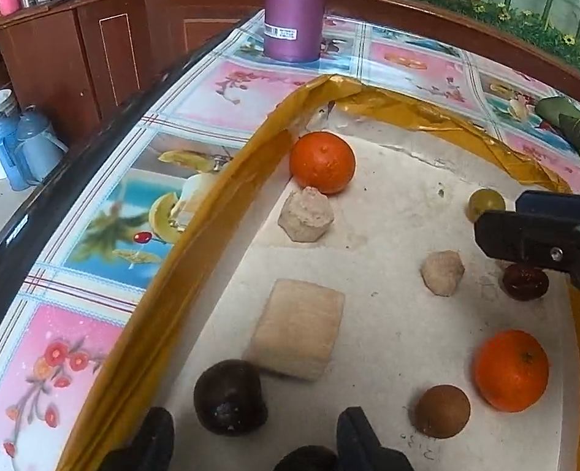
From the lens, the dark fruit seen at (230, 396) is about one hundred fourteen millimetres away.
The camera sees the tan block seen at (297, 328) at a depth of one hundred twenty-four millimetres.
The depth of the tray seen at (162, 288) is one hundred thirteen millimetres.
The distance from the camera to pixel (542, 376) is one hundred twenty-five millimetres.
Between pixel (423, 223) and pixel (5, 150), the one that comes first in depth is pixel (423, 223).
